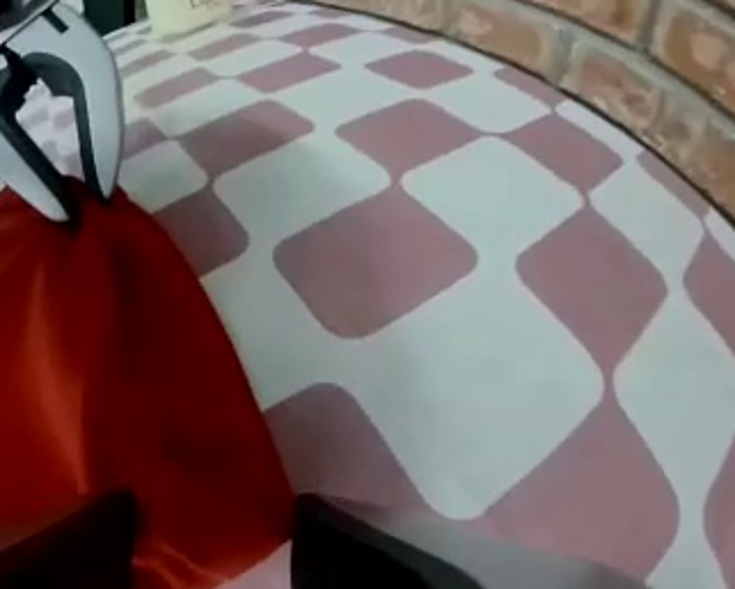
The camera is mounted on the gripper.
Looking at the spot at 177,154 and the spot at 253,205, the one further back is the spot at 177,154.
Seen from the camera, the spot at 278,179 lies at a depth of 191 mm.
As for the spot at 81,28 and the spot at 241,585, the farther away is the spot at 81,28.
